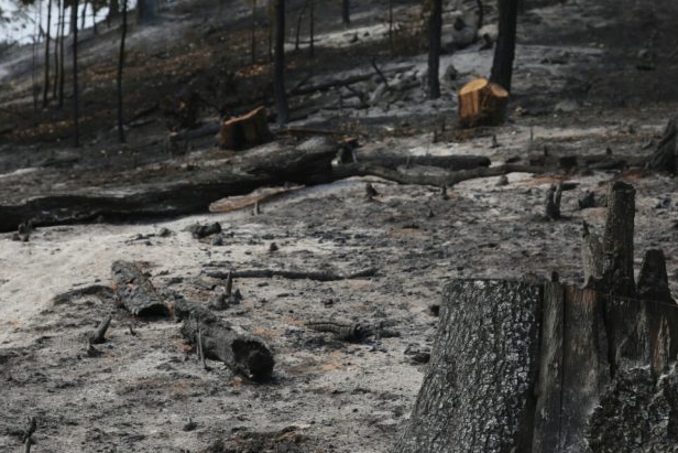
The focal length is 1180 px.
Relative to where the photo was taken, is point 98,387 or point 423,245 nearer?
point 98,387

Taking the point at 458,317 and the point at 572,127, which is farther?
the point at 572,127

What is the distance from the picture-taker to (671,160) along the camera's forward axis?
11.0 m

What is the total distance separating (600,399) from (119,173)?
41.8ft

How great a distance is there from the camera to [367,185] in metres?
11.5

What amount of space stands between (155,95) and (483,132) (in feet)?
39.4

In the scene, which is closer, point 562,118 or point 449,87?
point 562,118

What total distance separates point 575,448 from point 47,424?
3.12 m

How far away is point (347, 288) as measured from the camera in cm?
841

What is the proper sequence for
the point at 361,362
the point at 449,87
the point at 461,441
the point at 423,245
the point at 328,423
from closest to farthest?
the point at 461,441 < the point at 328,423 < the point at 361,362 < the point at 423,245 < the point at 449,87

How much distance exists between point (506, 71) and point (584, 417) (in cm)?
1491

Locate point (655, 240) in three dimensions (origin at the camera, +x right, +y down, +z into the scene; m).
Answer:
(2.44, 0.11, 9.00)

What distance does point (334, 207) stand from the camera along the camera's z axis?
11118mm

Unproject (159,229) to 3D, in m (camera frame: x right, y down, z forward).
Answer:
(-1.62, 0.03, 10.71)

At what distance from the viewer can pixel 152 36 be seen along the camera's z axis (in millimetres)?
34789

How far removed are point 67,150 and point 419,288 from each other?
13.7 m

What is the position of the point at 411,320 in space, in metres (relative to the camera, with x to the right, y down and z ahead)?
(0.47, 0.61, 7.61)

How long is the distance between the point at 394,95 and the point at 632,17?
282 inches

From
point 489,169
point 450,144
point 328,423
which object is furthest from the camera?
point 450,144

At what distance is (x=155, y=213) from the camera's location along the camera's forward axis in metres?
11.2

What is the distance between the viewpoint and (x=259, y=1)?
36760 mm

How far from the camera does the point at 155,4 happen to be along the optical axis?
37256 millimetres

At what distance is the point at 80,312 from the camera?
25.8ft
